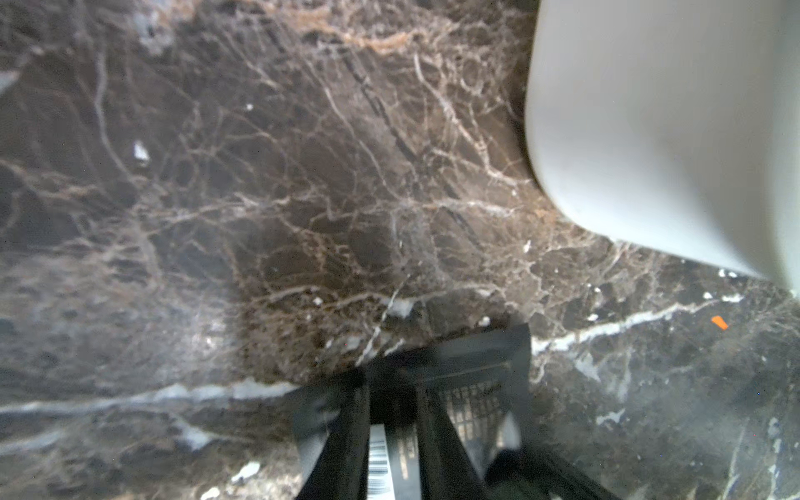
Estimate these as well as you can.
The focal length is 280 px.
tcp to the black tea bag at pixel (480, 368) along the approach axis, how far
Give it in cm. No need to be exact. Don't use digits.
one centimetre
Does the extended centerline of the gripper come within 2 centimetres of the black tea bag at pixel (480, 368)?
no
